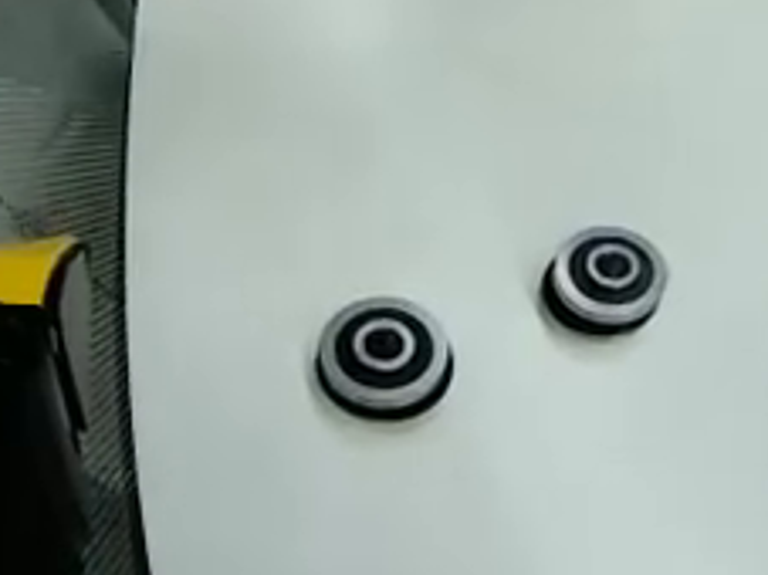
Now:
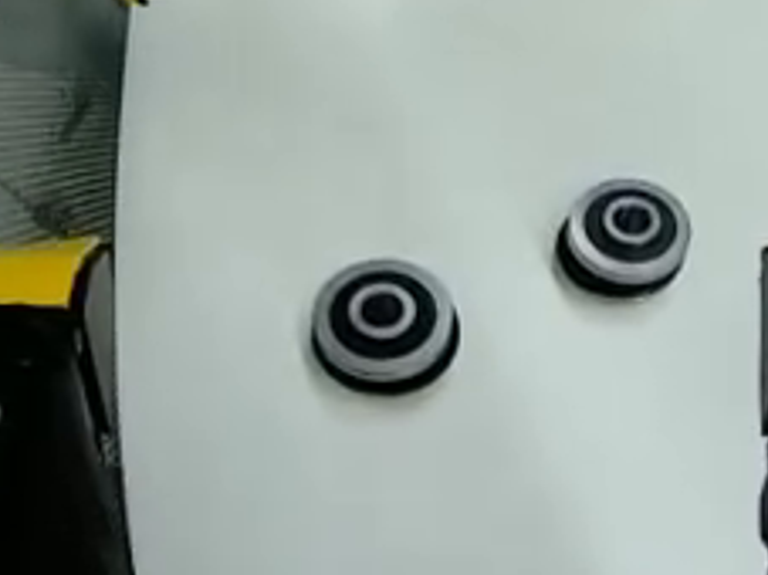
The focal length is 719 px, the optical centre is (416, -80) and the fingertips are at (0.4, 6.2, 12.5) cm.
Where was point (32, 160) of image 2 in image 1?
[35, 182]
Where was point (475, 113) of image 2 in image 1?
[466, 154]
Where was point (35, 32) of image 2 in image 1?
[36, 51]
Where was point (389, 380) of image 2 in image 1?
[390, 407]
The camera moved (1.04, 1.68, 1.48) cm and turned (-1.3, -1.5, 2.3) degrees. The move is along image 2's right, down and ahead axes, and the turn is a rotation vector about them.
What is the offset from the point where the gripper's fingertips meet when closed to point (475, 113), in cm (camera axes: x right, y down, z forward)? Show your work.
Match in image 1: (466, 154)
Lens distortion: too large to triangulate
Estimated depth ~ 28.8 cm
Right of the camera ~ 2.4 cm
Down from the camera ~ 7.9 cm
From the fingertips = (right, down, depth) - fingertips = (2.4, 7.9, 28.8) - (0.4, 6.2, 12.5) = (2.0, 1.7, 16.3) cm
If I closed now, would that point be between the fingertips? no
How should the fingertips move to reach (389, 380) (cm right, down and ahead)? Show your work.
Match in image 1: (390, 407)
Lens distortion: too large to triangulate
Estimated depth ~ 17.1 cm
Right of the camera ~ -0.7 cm
Down from the camera ~ 12.8 cm
From the fingertips = (right, down, depth) - fingertips = (-0.7, 12.8, 17.1) - (0.4, 6.2, 12.5) = (-1.1, 6.6, 4.6) cm
If I closed now, would that point be between the fingertips? no
